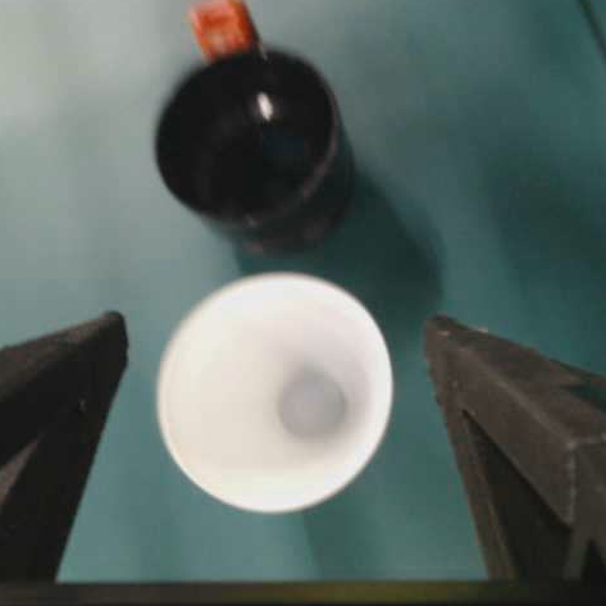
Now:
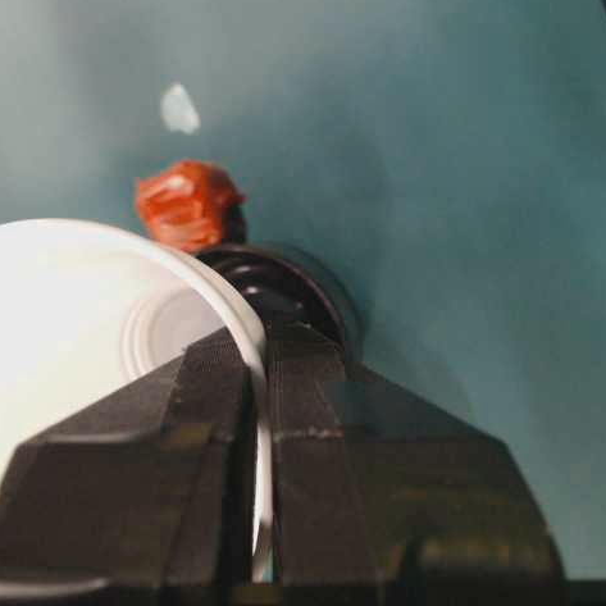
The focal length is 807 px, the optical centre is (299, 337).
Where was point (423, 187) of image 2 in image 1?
[410, 62]
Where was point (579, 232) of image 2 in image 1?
[536, 95]
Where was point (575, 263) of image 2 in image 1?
[533, 119]
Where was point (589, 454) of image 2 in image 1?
[545, 276]
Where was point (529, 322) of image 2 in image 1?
[494, 165]
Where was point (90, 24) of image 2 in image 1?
out of view
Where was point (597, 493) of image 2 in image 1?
[552, 311]
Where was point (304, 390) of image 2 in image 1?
on the gripper
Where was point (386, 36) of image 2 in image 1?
out of view
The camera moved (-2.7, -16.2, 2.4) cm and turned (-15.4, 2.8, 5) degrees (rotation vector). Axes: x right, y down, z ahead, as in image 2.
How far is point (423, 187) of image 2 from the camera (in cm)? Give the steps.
Match in image 1: (410, 62)
Lens distortion: small
Without the rotation = (410, 62) rotated by (15.4, -2.8, -5) degrees = (345, -218)
Disparity in y = -218 - 187 = -405 px
Pixels from centre = -218 - 337 = -555 px
Depth = (focal length * move down - pixels from centre * move ahead) / disparity = (807 * (-16.2) - (-555) * 2.4) / (-405) = (-13073.4 - (-1332)) / (-405) = -11741.4 / (-405) = 29.0 cm
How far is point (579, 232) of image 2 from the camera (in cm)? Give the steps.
Match in image 1: (536, 95)
Lens distortion: small
Without the rotation = (536, 95) rotated by (15.4, -2.8, -5) degrees = (487, -185)
Disparity in y = -185 - 232 = -417 px
Pixels from centre = -185 - 337 = -522 px
Depth = (focal length * move down - pixels from centre * move ahead) / disparity = (807 * (-16.2) - (-522) * 2.4) / (-417) = (-13073.4 - (-1252.8)) / (-417) = -11820.6 / (-417) = 28.3 cm
